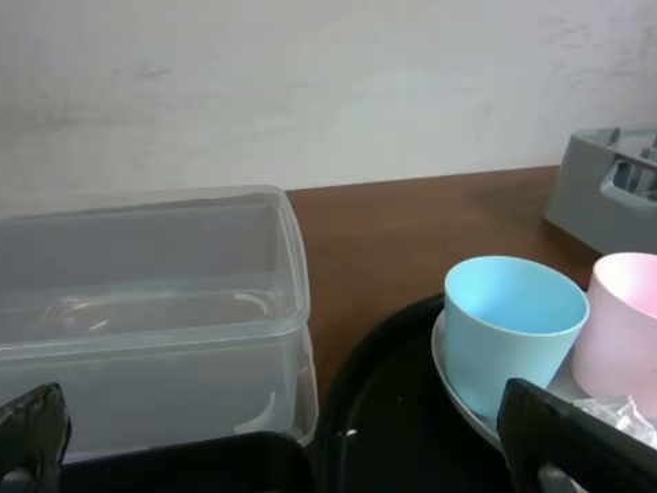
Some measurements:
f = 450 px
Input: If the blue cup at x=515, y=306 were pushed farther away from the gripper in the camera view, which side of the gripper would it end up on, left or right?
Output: Right.
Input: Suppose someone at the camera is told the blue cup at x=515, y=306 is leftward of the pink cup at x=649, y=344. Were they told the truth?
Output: Yes.
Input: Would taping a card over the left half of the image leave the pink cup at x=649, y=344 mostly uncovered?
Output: Yes.
